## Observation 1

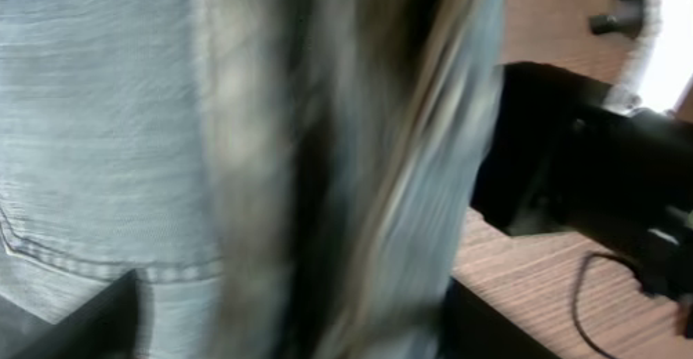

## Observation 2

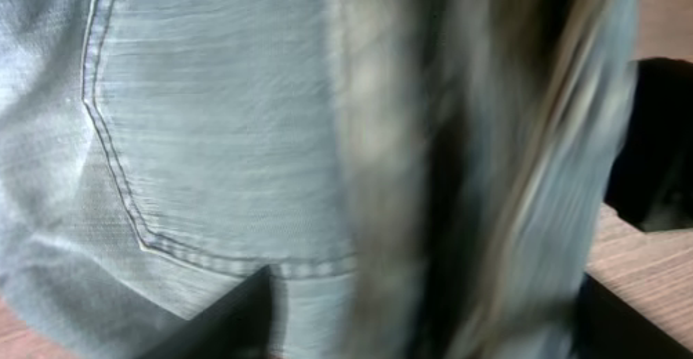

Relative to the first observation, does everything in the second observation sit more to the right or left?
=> right
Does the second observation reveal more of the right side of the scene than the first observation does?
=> no
